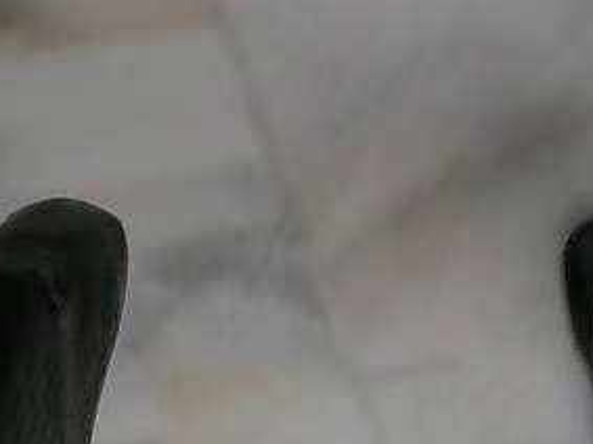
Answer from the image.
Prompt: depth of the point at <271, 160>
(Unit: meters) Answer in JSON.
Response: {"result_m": 0.646}

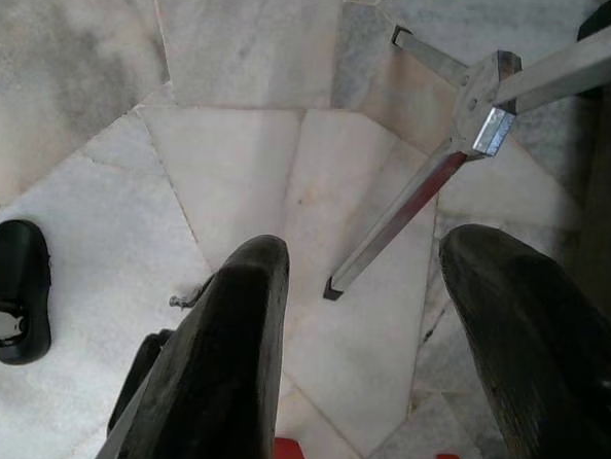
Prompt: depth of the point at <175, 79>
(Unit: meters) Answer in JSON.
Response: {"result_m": 0.597}

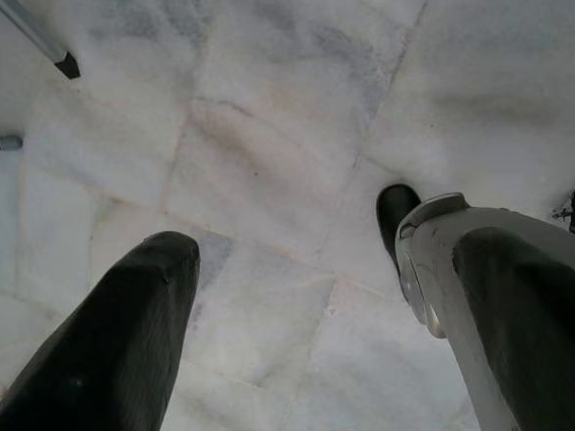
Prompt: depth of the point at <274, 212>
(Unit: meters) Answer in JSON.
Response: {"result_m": 0.640}

